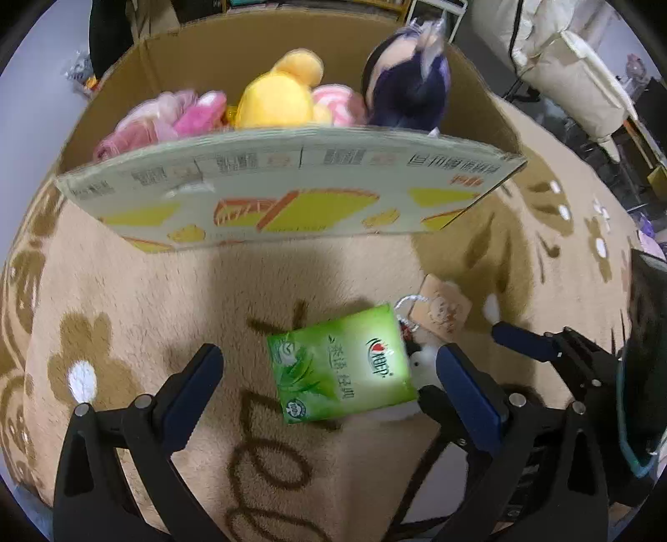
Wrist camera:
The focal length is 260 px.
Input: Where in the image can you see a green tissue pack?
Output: (339, 363)
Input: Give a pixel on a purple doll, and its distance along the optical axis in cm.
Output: (410, 90), 7 centimeters
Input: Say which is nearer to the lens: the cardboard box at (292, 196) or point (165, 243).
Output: The cardboard box at (292, 196)
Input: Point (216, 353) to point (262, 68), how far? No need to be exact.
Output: 21 centimeters
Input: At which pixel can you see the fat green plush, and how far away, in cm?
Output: Not in this picture
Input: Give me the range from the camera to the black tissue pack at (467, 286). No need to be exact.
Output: Not in this picture
